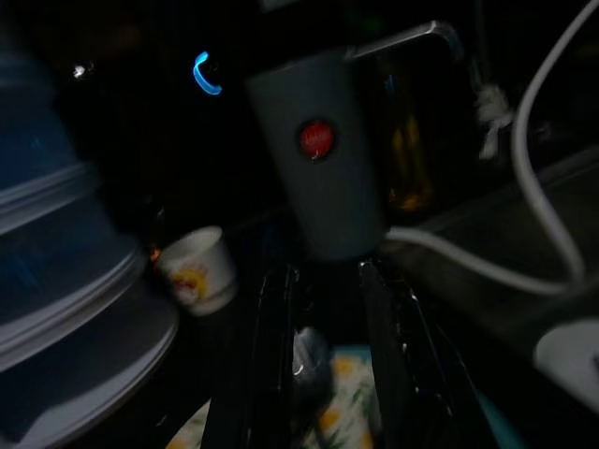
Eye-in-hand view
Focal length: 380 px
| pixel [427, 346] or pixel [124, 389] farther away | pixel [124, 389] |
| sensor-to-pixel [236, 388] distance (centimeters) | 7 |
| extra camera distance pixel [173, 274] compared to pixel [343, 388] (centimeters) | 19 |
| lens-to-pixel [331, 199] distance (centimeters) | 45 |
